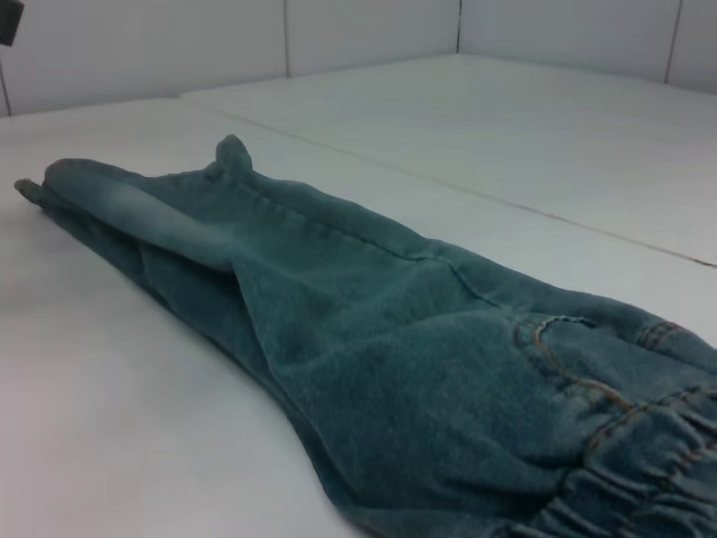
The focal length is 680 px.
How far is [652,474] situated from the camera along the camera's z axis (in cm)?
19.4

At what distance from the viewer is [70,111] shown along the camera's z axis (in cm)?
80.1

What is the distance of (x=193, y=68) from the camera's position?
905 millimetres

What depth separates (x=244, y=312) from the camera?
0.33 meters

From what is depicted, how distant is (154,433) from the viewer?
270mm

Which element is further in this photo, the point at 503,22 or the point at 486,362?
the point at 503,22

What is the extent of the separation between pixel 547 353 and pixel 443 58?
107.1 centimetres

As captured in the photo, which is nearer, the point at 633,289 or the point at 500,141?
the point at 633,289

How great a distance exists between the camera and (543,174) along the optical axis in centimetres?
60.7

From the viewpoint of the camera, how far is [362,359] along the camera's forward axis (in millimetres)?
257

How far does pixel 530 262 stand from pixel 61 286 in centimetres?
27.9

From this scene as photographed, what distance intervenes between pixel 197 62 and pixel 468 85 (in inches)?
15.24

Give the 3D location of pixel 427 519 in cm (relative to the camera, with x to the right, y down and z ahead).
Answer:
(1.9, 7.9, 21.7)

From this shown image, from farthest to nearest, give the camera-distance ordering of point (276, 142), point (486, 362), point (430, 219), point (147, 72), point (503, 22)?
1. point (503, 22)
2. point (147, 72)
3. point (276, 142)
4. point (430, 219)
5. point (486, 362)

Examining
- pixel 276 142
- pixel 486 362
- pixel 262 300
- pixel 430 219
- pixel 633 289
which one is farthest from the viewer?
pixel 276 142

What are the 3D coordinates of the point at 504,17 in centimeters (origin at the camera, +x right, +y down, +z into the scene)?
(23.3, -42.7, 115.2)

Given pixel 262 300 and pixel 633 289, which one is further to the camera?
pixel 633 289

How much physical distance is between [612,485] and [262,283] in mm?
187

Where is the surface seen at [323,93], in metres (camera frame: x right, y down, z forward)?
(-0.059, -0.243, 0.931)

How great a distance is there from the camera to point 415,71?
110.7 cm

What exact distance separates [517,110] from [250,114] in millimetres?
331

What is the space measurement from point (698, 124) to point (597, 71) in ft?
1.02

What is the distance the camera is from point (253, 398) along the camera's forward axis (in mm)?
291
